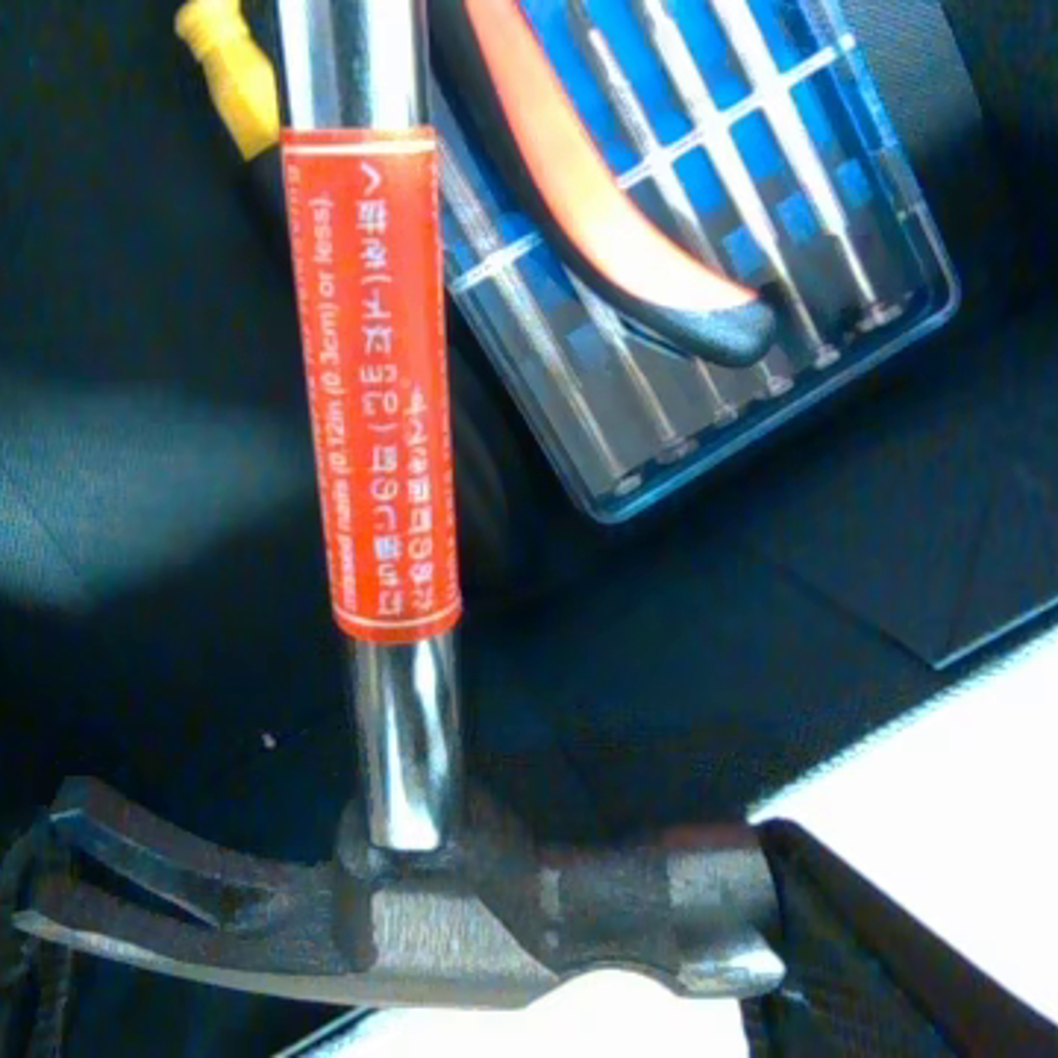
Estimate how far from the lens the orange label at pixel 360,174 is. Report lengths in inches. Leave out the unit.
2.3
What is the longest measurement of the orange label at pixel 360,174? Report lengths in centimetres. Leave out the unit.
3.6
